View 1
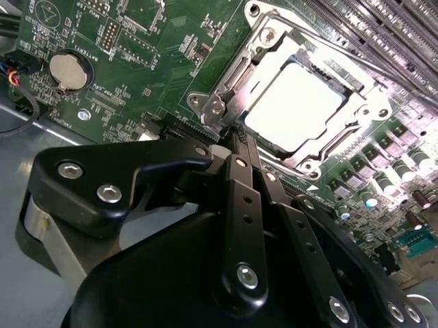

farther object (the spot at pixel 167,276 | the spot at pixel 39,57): the spot at pixel 39,57
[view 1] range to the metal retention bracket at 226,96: 15.1cm
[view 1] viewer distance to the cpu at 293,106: 15.0cm
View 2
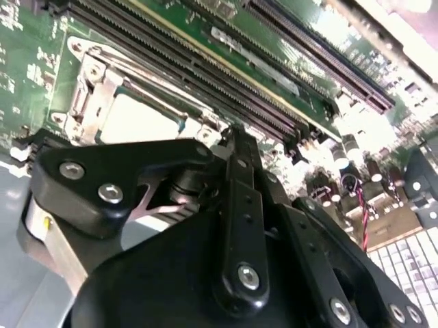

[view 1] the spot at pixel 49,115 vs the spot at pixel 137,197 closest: the spot at pixel 137,197
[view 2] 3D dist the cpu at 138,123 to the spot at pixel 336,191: 13.7cm
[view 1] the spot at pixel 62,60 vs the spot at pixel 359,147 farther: the spot at pixel 359,147
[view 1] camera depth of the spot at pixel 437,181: 18.4cm
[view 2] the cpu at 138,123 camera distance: 16.0cm
